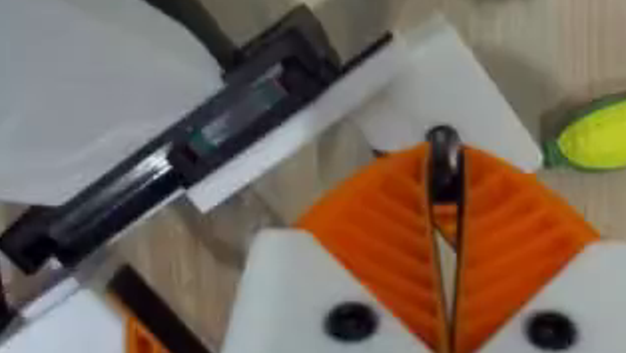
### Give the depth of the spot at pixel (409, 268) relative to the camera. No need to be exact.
15 cm

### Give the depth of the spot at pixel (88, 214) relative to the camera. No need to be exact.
21 cm

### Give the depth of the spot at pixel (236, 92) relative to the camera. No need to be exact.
20 cm

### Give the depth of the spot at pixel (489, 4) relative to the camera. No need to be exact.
37 cm

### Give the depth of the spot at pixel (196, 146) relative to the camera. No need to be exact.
20 cm

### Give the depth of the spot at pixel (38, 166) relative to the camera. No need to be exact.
18 cm

